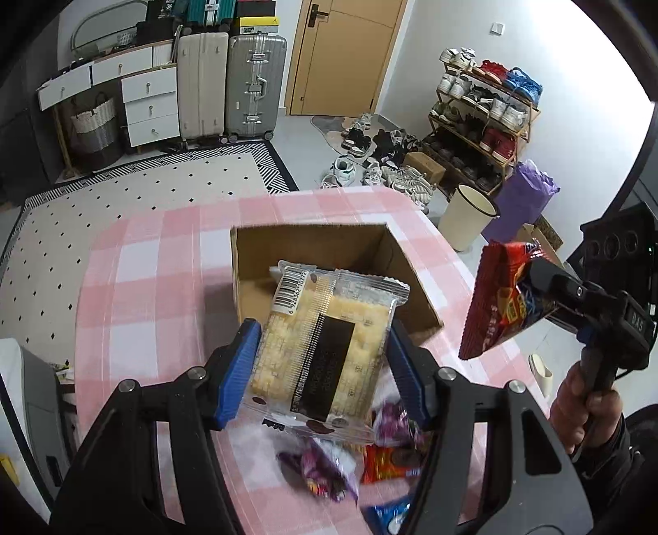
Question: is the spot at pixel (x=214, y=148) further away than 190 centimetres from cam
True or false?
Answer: false

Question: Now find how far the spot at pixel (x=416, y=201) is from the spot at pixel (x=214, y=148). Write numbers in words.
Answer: one hundred thirty centimetres

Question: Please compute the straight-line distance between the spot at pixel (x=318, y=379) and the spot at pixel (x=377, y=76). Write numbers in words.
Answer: two hundred seventy-one centimetres

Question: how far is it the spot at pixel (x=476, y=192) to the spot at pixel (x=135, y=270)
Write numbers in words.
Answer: one hundred forty-four centimetres

